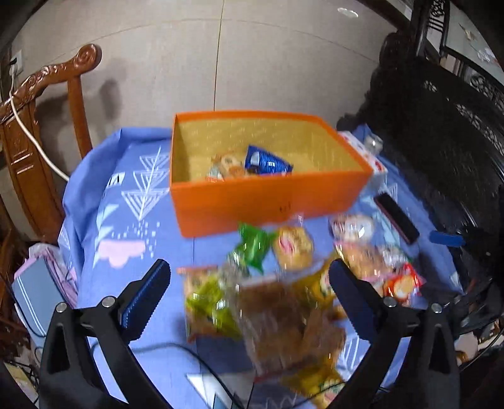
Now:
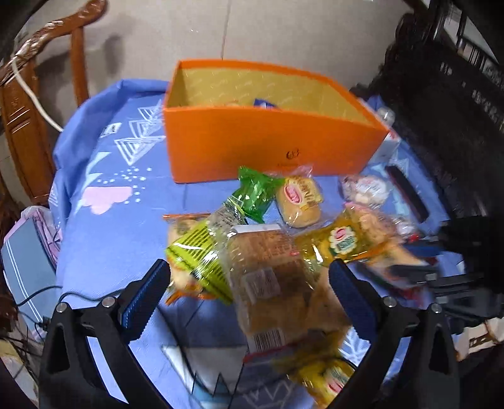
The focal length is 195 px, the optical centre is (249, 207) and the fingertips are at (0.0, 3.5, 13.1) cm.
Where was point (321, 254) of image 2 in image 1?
[312, 295]
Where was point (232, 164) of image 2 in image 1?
[232, 220]
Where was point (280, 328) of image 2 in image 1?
[281, 355]
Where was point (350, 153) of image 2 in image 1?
[338, 196]
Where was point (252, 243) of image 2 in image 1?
[254, 293]
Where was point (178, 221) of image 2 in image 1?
[191, 274]
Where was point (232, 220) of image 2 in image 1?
[236, 273]
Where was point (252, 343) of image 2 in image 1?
[260, 368]
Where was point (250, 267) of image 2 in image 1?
[254, 312]
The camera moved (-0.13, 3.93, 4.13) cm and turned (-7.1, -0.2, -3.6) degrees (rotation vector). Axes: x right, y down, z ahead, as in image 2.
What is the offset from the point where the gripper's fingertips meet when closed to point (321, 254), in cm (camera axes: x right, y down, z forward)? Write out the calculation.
Same point in image 1: (312, 295)
Lens distortion: too large to triangulate
Depth by eye: about 20.4 cm
Right of the camera: about 8.1 cm
Down from the camera: about 5.3 cm
From the fingertips = (right, down, depth) - fingertips = (8.1, 5.3, 20.4) - (0.0, 3.5, 13.1) = (8.1, 1.8, 7.3) cm
Is that point where the fingertips would close? no
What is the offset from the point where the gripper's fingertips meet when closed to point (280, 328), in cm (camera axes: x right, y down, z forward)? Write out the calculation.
Same point in image 1: (281, 355)
Lens distortion: too large to triangulate
Depth by eye: about 16.2 cm
Right of the camera: about 3.0 cm
Down from the camera: about 11.9 cm
From the fingertips = (right, down, depth) - fingertips = (3.0, 11.9, 16.2) - (0.0, 3.5, 13.1) = (3.0, 8.4, 3.1) cm
Is that point where the fingertips would close? no
